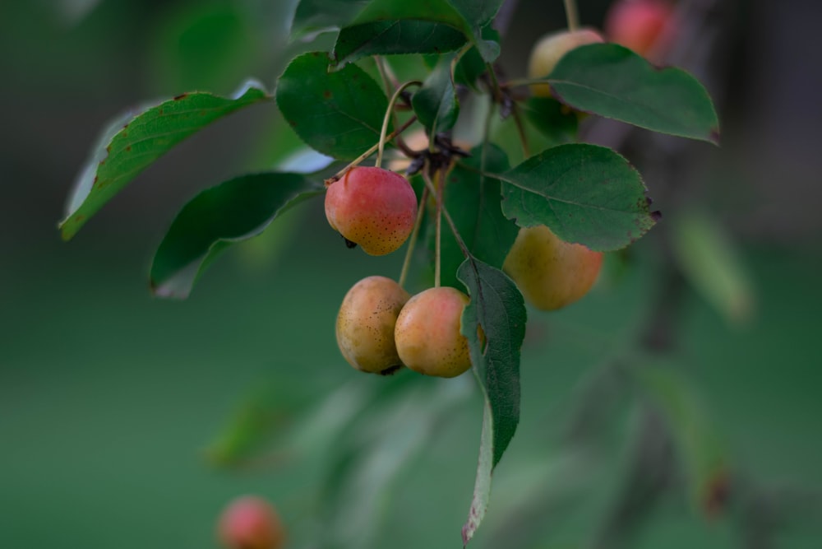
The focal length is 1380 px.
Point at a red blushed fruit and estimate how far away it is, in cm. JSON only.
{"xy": [372, 208], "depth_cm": 32.6}
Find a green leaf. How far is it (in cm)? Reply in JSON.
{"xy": [491, 368], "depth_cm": 32.4}
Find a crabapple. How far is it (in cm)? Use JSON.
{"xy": [551, 268], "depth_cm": 35.2}
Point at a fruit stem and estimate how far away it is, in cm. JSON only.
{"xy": [438, 230], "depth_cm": 34.5}
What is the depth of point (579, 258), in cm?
35.3
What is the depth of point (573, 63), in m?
0.36
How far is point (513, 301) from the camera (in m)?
0.33
